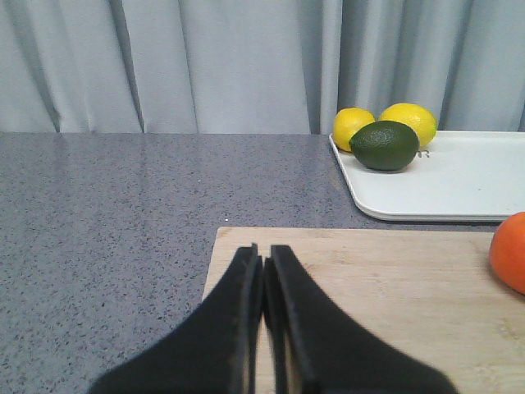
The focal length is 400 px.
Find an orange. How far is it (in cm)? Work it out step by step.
Position in the image: (507, 245)
Edges: (506, 218), (506, 284)
Span in pixels = 284 − 218 = 66 px
Physical span ≈ 5.0 cm
Distance = focal length × physical span / span in pixels = 400 × 5.0 / 66 = 30.3 cm
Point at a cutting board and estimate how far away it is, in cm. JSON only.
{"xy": [422, 289], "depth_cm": 31.1}
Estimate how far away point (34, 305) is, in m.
0.312
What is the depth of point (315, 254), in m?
0.349
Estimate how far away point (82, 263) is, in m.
0.361
